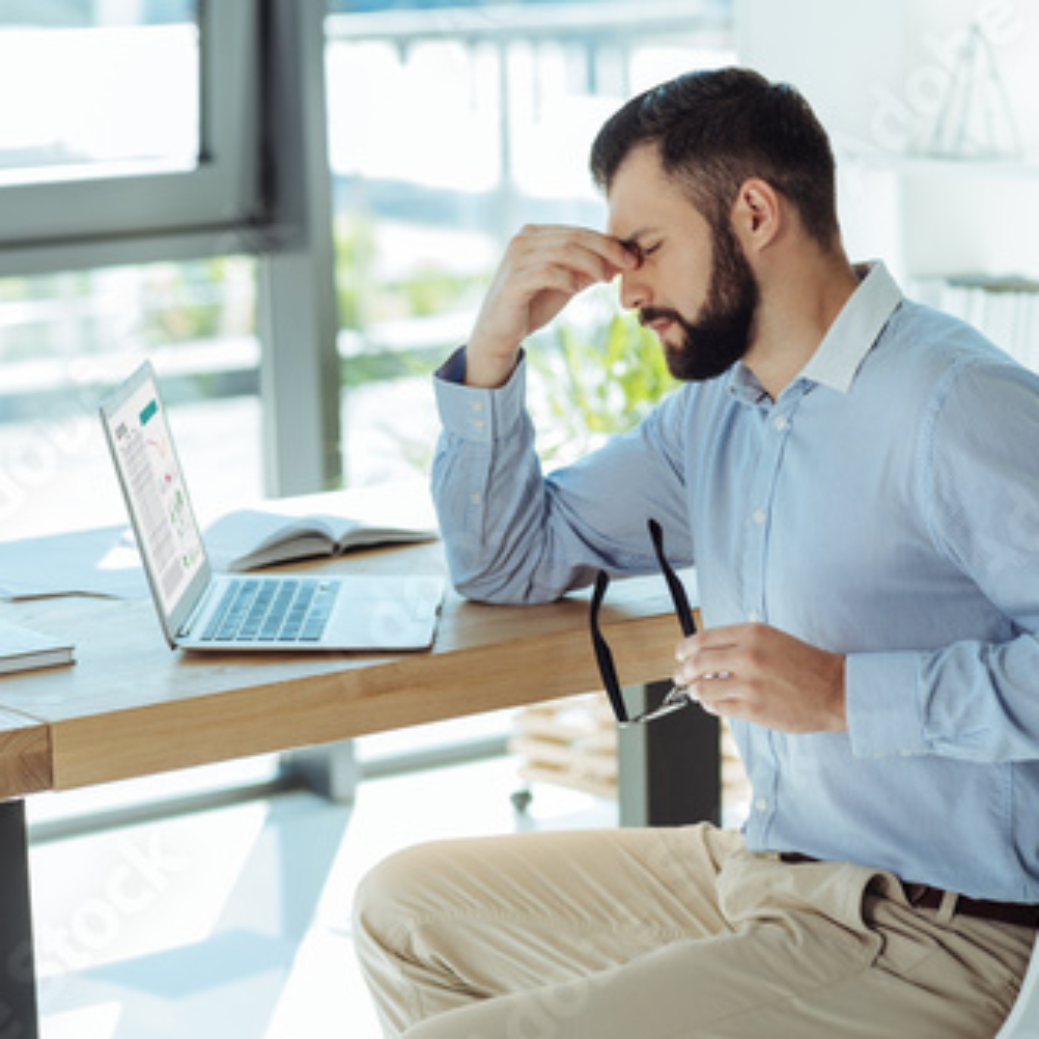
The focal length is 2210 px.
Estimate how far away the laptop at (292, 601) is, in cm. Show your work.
Edge pixels: (101, 406), (431, 649)
True span ≈ 40.0 cm
Span in pixels = √((431 − 101)² + (649 − 406)²) = 410 px
Distance from the camera = focal length × true span ÷ span in pixels = 2210 × 40.0 ÷ 410 = 215.6 cm
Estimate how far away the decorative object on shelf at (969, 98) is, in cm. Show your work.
Edge pixels: (973, 21), (973, 159)
True span ≈ 22.3 cm
Span in pixels = 159 − 21 = 138 px
Distance from the camera = focal length × true span ÷ span in pixels = 2210 × 22.3 ÷ 138 = 357.1 cm
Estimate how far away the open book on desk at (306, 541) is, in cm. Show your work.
Edge pixels: (213, 564), (435, 529)
True span ≈ 25.1 cm
Span in pixels = √((435 − 213)² + (564 − 529)²) = 225 px
Distance from the camera = focal length × true span ÷ span in pixels = 2210 × 25.1 ÷ 225 = 246.5 cm
